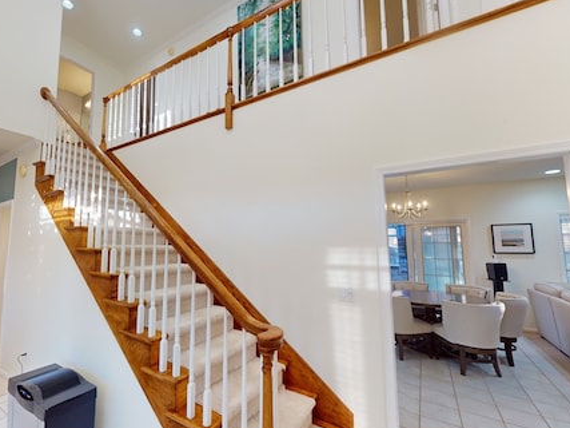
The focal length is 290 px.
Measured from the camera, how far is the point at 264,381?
128 centimetres

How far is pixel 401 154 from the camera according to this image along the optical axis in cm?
221

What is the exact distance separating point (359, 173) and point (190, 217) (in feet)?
5.76

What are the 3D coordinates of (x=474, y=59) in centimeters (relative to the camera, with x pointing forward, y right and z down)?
(211, 117, -98)

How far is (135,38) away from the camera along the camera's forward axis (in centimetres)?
488

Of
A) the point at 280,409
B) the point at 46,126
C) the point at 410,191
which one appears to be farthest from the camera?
the point at 410,191

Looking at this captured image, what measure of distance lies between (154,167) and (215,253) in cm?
142

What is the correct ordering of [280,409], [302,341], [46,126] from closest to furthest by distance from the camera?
[280,409] → [302,341] → [46,126]

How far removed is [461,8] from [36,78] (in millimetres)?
4347

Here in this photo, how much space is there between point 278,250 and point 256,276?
32 centimetres

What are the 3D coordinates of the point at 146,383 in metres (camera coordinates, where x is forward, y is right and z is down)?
(1.67, -0.88, 1.06)

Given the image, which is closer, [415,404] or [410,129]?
[410,129]

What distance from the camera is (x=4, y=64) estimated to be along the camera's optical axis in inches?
98.7

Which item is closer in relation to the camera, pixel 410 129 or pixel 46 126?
pixel 410 129

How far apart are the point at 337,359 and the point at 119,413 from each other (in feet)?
5.22

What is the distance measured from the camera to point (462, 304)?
12.1 feet

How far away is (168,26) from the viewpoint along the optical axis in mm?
4773

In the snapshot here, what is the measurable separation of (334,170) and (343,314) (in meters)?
1.10

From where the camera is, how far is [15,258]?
9.37ft

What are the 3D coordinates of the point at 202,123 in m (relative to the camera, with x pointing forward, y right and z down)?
(3.04, -0.93, -0.98)

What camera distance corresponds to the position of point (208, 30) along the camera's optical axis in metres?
4.75

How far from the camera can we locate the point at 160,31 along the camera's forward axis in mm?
4857

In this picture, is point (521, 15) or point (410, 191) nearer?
point (521, 15)
